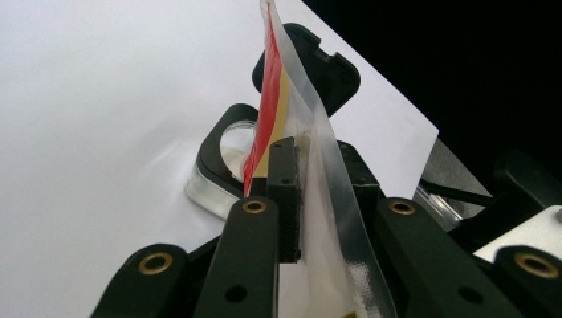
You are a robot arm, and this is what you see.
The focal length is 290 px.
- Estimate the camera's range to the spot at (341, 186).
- 8.3 centimeters
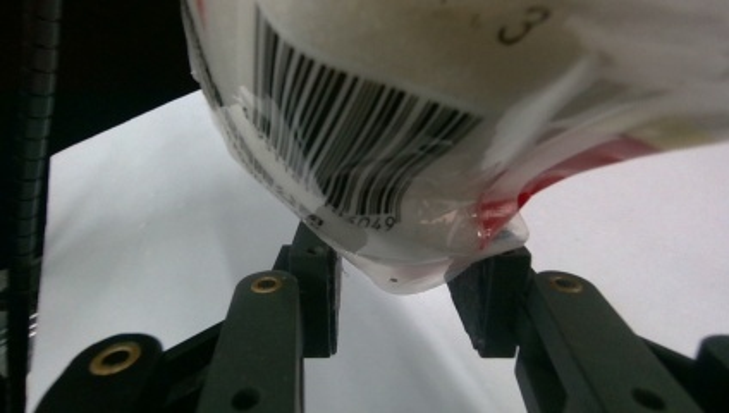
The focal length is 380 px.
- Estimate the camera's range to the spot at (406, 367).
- 13.7 centimeters
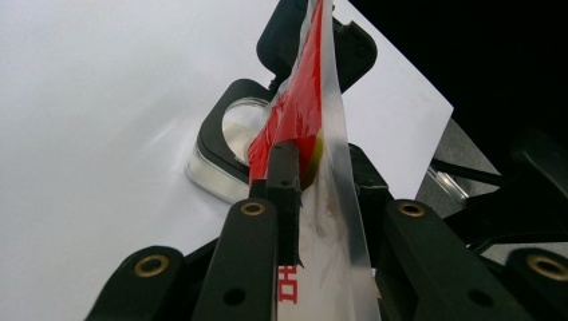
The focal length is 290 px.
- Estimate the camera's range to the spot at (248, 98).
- 22.4 centimeters
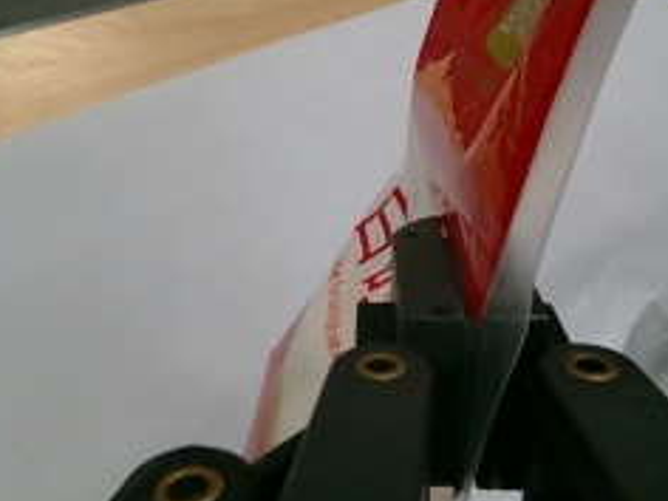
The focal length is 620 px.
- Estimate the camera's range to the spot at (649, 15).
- 50.5 centimeters
